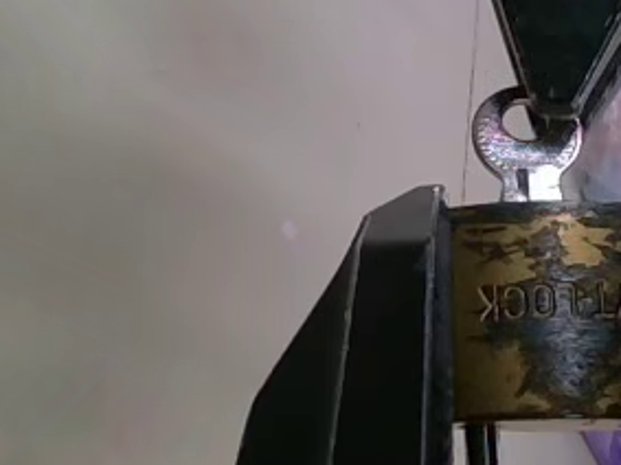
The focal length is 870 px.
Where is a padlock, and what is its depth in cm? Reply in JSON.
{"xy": [556, 341], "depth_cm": 9.0}
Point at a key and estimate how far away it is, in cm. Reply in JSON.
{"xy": [525, 150], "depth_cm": 10.4}
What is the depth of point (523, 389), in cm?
8.9
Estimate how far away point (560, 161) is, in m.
0.104
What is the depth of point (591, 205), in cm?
9.5
